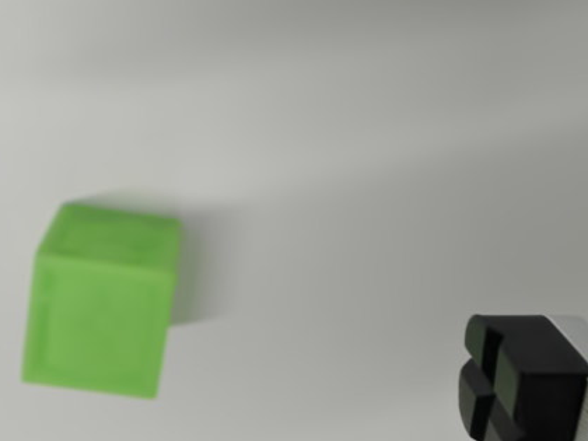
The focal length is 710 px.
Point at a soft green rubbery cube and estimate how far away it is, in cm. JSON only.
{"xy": [104, 286], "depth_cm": 24.5}
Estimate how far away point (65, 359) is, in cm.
25.0
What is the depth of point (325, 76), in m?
0.285
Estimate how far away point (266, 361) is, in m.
0.318
